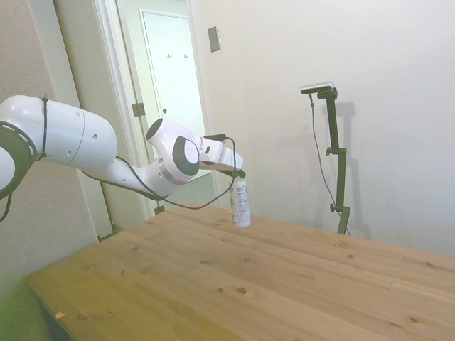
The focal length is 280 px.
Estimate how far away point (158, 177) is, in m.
0.694
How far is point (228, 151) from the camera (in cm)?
77.8
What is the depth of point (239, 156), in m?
0.797
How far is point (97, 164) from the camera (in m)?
0.543
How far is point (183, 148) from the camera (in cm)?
67.8
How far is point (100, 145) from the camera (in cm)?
51.8
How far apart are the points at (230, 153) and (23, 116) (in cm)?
47.5
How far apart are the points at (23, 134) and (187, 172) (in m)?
0.337
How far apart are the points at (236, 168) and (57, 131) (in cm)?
45.1
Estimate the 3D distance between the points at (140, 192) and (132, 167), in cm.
6.8
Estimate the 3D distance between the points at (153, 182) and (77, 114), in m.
0.262
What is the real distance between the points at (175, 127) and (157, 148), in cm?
7.3
